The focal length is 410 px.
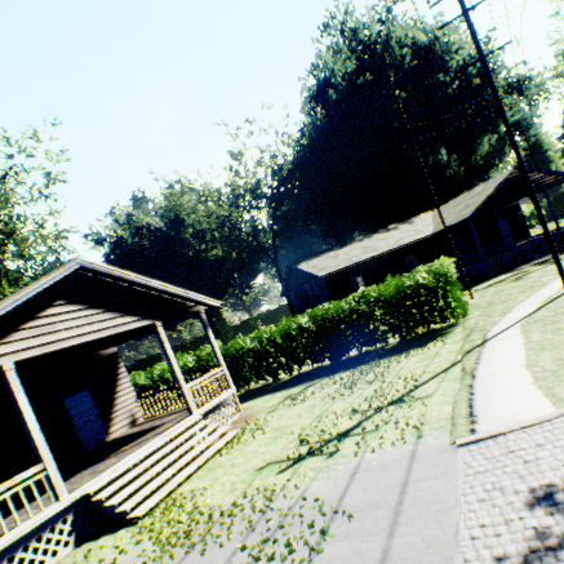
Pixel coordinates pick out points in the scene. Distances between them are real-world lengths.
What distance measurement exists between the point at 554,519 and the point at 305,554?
326cm

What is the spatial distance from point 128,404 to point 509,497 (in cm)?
1664

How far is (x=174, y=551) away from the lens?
7229 mm

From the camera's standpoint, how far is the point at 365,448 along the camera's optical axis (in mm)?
8198

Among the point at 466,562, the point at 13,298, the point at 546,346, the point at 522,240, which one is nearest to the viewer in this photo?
the point at 466,562

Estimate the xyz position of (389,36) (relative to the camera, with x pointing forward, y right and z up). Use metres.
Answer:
(47.13, 12.20, 27.10)

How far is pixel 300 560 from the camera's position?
17.6ft

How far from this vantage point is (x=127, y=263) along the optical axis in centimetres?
6309

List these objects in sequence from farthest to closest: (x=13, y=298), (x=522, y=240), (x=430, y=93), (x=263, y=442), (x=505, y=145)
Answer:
1. (x=505, y=145)
2. (x=430, y=93)
3. (x=522, y=240)
4. (x=263, y=442)
5. (x=13, y=298)

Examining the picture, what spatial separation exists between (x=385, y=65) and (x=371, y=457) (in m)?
47.1

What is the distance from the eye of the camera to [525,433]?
20.0 ft

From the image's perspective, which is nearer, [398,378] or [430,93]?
[398,378]

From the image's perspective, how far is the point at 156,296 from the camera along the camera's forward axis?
15.0 metres

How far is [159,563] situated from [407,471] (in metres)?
4.60

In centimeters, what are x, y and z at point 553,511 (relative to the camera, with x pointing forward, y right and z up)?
(424, 308, -261)

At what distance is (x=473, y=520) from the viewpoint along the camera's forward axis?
186 inches

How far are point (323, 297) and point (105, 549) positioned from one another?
24538 mm

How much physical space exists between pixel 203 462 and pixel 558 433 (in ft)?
31.1

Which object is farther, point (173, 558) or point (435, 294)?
point (435, 294)

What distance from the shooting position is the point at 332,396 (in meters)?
13.2

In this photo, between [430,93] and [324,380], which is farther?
[430,93]

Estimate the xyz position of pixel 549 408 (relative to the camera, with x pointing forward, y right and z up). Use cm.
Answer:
(643, 452, -214)

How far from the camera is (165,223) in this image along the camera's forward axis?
63336 millimetres
